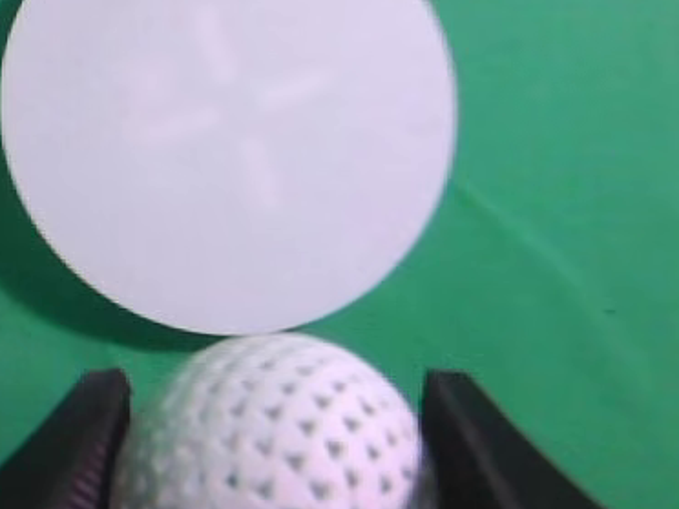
Of the pair the point at 431,124 and the point at 287,447, the one farther out is the point at 431,124.
The z-distance from the camera to the point at 544,276 is 0.248 m.
From the look of it, the point at 99,261 is 0.229 m from the camera.
The point at 431,124 and the point at 99,261 are 0.095 m apart.
